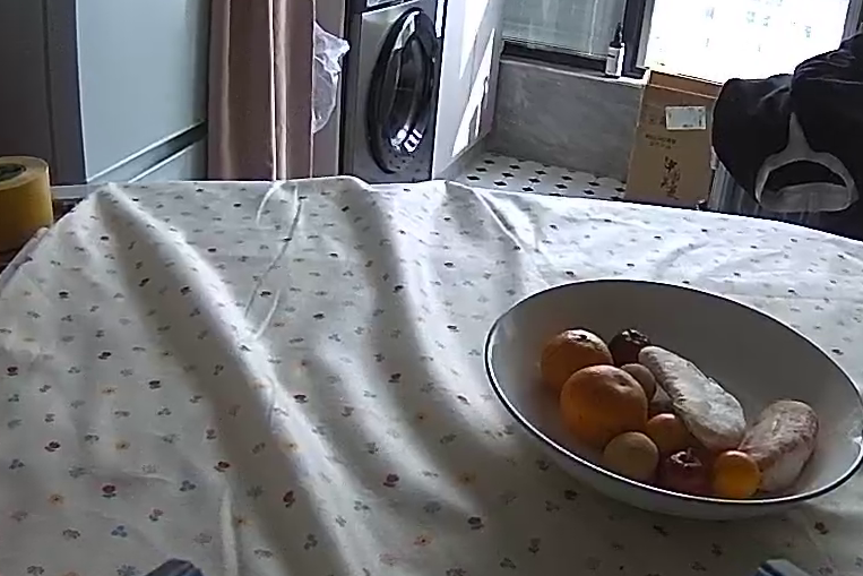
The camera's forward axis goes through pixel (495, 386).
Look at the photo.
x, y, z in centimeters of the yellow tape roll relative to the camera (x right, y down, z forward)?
(-35.3, -12.6, 54.4)
